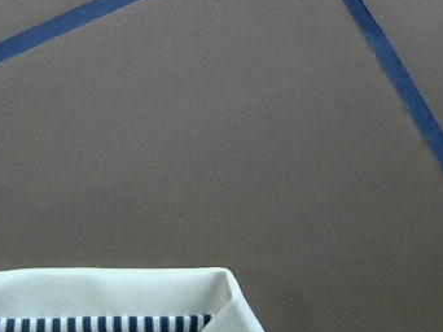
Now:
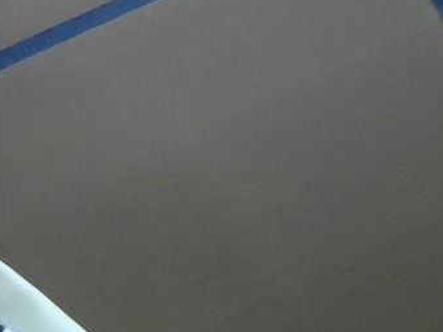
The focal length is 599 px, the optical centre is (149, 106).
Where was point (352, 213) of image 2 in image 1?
[281, 244]
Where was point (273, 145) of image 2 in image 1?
[202, 176]
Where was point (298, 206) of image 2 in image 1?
[227, 239]
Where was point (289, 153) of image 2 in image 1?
[217, 184]
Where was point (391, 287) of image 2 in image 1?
[320, 319]
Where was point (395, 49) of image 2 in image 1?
[323, 76]
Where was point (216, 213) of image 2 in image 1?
[144, 248]
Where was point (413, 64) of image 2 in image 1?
[341, 91]
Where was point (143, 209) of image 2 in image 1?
[67, 246]
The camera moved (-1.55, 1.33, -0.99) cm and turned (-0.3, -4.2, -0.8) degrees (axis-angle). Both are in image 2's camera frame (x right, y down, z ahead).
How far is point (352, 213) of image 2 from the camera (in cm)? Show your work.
Same point in image 1: (281, 244)
Lens distortion: small
With the camera's turn undone = (281, 244) rotated by (0.3, 4.2, 0.8) degrees = (326, 245)
Shift in y = 245 - 213 = 32 px
Pixels from centre = 245 - 106 = 139 px
Depth = (focal length · move down - pixels from centre · move ahead) / shift = (599 · 1.33 - 139 · (-0.99)) / 32 = (796.67 - (-137.61)) / 32 = 934.28 / 32 = 29.2 cm
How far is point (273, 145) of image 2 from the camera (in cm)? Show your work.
Same point in image 1: (202, 176)
Lens distortion: small
With the camera's turn undone = (202, 176) rotated by (0.3, 4.2, 0.8) degrees = (246, 174)
Shift in y = 174 - 145 = 29 px
Pixels from centre = 174 - 106 = 68 px
Depth = (focal length · move down - pixels from centre · move ahead) / shift = (599 · 1.33 - 68 · (-0.99)) / 29 = (796.67 - (-67.32)) / 29 = 863.99 / 29 = 29.8 cm
